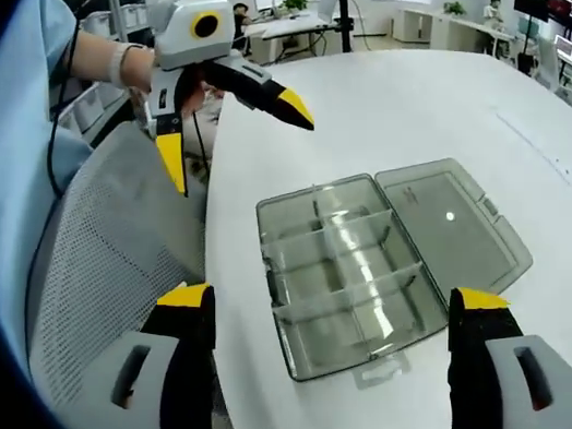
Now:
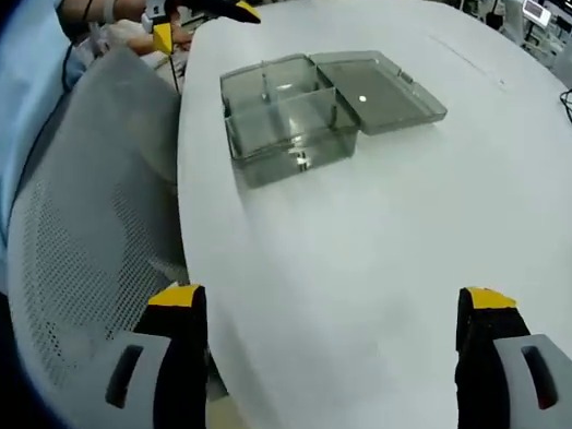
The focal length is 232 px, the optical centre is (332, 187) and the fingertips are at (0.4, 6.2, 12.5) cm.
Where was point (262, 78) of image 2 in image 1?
[312, 205]
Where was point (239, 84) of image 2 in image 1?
[282, 213]
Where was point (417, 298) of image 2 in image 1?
out of view
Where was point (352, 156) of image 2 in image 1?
[426, 335]
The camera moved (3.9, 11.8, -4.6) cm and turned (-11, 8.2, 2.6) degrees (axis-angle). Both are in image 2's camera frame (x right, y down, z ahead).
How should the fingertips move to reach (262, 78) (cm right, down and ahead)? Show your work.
Match in image 1: (312, 205)
Lens distortion: too large to triangulate
Depth ≈ 26.9 cm
Right of the camera ≈ -9.2 cm
Down from the camera ≈ -14.3 cm
From the fingertips = (right, down, depth) - fingertips = (-9.2, -14.3, 26.9) - (0.4, 6.2, 12.5) = (-9.6, -20.5, 14.4) cm
If I closed now, would that point be between the fingertips? no
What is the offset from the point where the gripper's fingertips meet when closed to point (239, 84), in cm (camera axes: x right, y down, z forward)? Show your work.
Match in image 1: (282, 213)
Lens distortion: too large to triangulate
Depth ≈ 26.0 cm
Right of the camera ≈ -12.0 cm
Down from the camera ≈ -13.3 cm
From the fingertips = (right, down, depth) - fingertips = (-12.0, -13.3, 26.0) - (0.4, 6.2, 12.5) = (-12.4, -19.5, 13.5) cm
If I closed now, would that point be between the fingertips? no
